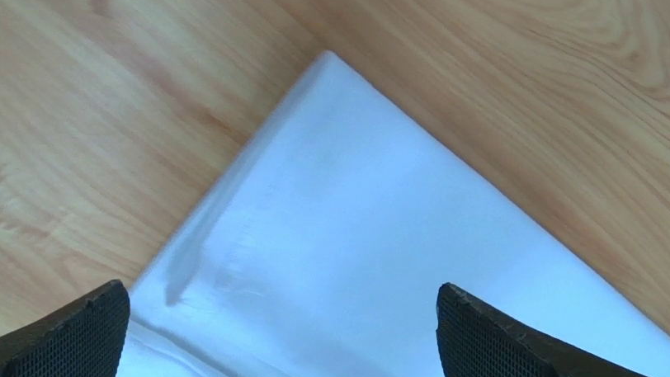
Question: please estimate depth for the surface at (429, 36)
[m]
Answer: 0.216 m.

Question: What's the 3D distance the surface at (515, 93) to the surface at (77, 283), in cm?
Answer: 19.7 cm.

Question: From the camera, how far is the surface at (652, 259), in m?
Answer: 0.261 m.

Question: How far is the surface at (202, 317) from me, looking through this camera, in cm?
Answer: 22.6 cm.

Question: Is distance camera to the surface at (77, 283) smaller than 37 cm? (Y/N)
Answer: Y.

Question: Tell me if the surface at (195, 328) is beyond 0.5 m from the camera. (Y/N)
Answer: N.

